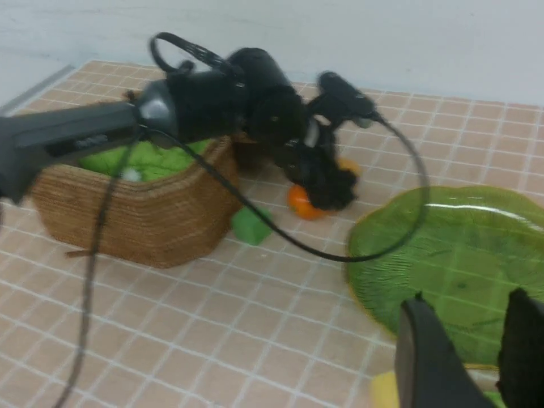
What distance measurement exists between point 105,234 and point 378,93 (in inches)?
20.14

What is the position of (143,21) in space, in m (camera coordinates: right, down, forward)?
(-0.260, -0.368, 1.047)

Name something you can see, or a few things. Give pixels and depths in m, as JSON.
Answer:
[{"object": "plate", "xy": [471, 250], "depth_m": 0.589}]

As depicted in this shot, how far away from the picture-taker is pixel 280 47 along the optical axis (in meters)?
0.940

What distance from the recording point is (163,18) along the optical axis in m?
1.020

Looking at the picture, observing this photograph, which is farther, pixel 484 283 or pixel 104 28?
pixel 104 28

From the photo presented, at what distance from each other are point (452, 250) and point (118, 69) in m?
0.827

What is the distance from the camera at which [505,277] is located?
0.553m

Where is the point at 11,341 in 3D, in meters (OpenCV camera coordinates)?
(-0.292, 0.154, 0.573)

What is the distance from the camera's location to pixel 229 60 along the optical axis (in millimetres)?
447

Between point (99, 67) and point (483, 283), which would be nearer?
point (483, 283)

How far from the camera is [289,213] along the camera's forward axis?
0.677 m

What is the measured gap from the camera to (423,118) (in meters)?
0.805

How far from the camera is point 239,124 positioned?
1.503 ft

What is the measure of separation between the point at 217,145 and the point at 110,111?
0.674ft

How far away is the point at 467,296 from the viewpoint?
54.1 centimetres

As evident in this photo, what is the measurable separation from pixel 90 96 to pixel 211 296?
62.6cm

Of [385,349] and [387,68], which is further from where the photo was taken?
[387,68]
